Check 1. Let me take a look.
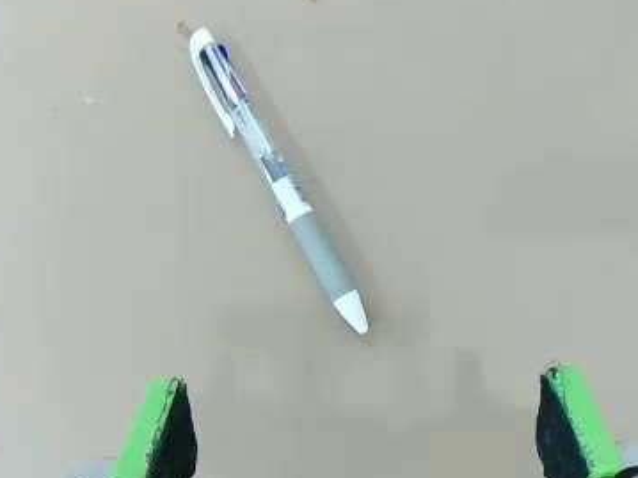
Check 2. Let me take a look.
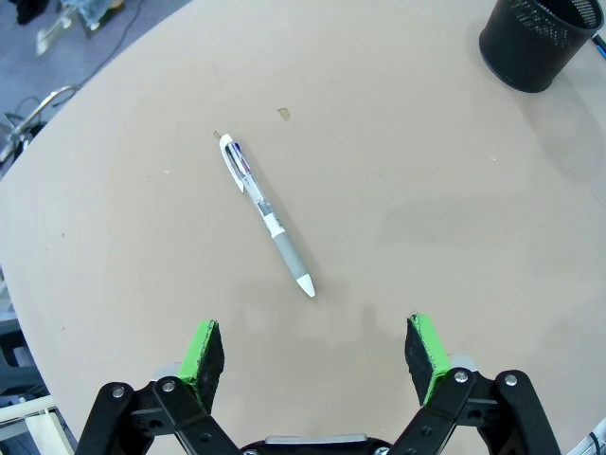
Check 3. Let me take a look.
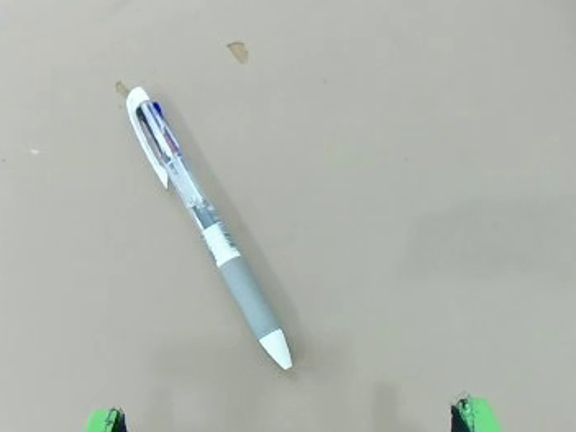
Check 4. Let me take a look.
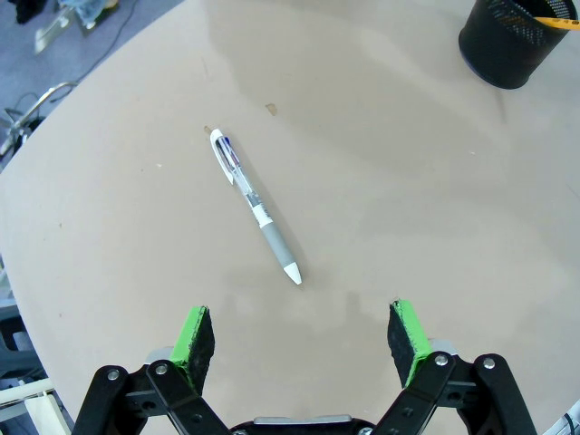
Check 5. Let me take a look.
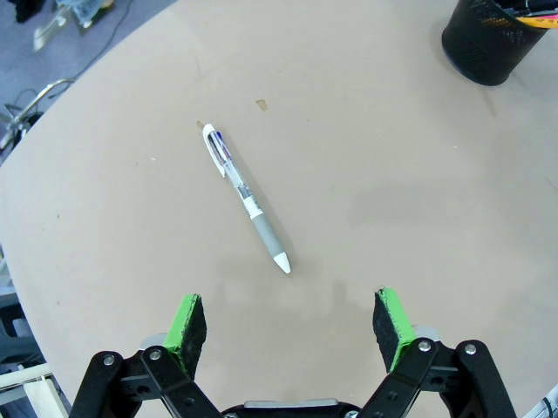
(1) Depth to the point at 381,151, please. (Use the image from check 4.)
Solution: 0.248 metres
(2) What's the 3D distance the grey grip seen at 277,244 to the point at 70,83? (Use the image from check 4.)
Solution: 1.518 metres
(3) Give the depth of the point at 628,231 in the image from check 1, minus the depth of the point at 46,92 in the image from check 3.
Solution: -0.047 metres
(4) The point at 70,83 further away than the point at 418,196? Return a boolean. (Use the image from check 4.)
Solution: True
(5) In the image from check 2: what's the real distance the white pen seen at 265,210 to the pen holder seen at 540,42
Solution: 0.240 metres
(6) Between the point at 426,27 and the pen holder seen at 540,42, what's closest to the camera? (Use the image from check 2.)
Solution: The pen holder seen at 540,42
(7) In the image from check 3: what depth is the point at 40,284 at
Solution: 0.261 metres
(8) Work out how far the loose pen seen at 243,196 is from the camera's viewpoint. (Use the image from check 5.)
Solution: 0.249 metres
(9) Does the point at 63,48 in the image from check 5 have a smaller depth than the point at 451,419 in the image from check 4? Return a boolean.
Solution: False
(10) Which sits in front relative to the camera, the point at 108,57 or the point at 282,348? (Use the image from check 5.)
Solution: The point at 282,348
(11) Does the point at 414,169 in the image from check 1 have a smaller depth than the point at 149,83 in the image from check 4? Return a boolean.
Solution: True
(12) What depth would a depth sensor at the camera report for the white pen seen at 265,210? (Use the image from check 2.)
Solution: 0.249 metres
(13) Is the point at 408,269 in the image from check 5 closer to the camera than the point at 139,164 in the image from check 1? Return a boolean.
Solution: True
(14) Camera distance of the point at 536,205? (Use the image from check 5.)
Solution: 0.219 metres
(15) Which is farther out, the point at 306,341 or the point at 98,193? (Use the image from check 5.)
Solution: The point at 98,193
